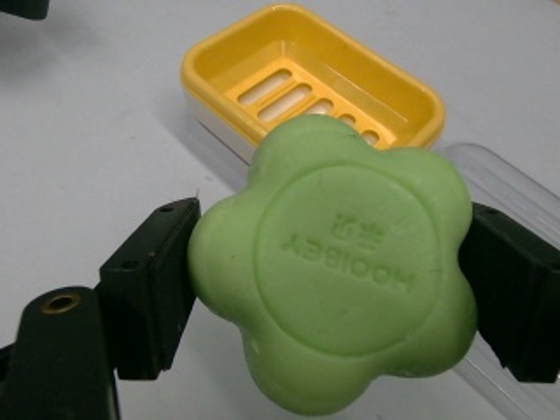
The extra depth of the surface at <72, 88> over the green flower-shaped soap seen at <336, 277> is 0.165 metres.
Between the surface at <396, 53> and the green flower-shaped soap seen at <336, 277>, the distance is 0.245 metres.
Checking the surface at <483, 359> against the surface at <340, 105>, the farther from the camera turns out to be the surface at <340, 105>.
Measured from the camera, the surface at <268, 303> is 0.072 metres away.
